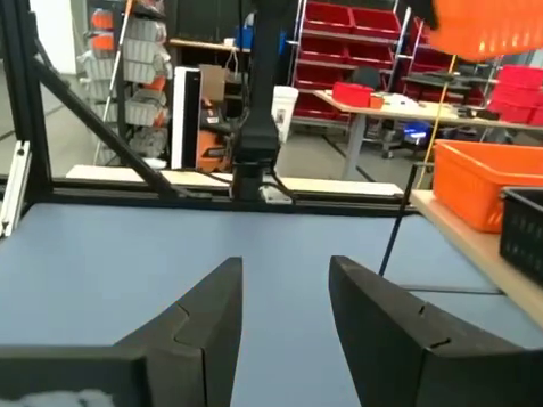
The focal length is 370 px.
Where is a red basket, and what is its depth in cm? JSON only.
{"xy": [376, 22], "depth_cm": 357.3}
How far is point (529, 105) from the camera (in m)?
2.320
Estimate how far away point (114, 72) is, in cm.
220.7
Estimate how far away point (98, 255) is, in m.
0.473
